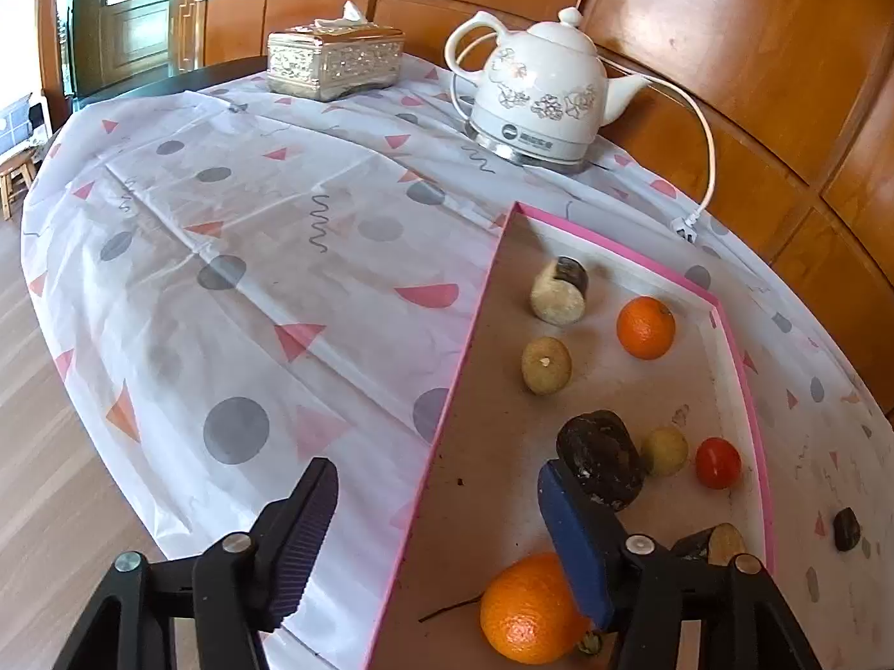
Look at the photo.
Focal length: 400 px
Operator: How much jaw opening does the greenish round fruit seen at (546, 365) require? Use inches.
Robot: I'd say 1.0 inches.
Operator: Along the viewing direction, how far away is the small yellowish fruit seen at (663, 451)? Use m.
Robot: I'd estimate 0.169 meters.
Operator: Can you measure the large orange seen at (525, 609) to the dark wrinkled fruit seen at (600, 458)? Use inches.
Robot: It's about 2.7 inches.
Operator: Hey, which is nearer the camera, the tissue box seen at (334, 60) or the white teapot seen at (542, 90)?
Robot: Should be the white teapot.
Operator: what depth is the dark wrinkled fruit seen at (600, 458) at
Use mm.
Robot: Its depth is about 144 millimeters.
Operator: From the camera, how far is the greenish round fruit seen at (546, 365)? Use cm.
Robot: Approximately 18.3 centimeters.
